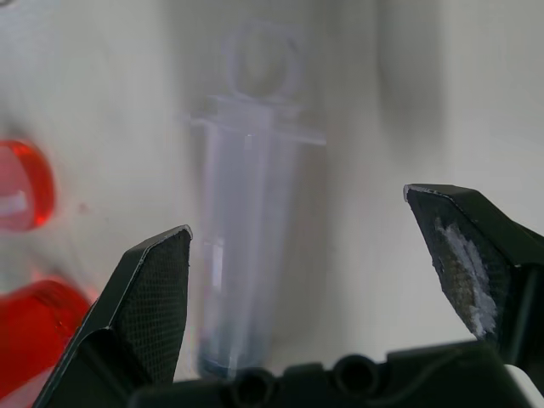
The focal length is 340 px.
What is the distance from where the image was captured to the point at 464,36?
11.1 centimetres

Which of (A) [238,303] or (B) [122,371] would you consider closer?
(B) [122,371]

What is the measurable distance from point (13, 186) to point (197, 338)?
0.529 feet

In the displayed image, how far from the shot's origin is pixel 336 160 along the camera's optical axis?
0.444 ft

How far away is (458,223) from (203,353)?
15.4cm

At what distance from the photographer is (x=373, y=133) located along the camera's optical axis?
12.8 centimetres

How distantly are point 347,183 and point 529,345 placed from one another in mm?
82

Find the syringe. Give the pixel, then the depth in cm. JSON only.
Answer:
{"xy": [247, 229], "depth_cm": 15.5}

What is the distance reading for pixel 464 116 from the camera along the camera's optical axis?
0.12 metres

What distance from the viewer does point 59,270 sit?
0.23 metres

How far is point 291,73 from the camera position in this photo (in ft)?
0.44

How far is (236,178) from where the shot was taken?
0.15m

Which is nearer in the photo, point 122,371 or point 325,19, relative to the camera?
point 122,371

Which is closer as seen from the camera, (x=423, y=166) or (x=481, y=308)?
(x=481, y=308)

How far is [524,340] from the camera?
6.2 cm

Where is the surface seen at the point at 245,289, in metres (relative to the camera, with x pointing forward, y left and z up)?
(0.163, 0.011, -0.041)

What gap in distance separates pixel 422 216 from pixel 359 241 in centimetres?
4.4

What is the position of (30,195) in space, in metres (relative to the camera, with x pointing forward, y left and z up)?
(0.216, 0.154, 0.006)
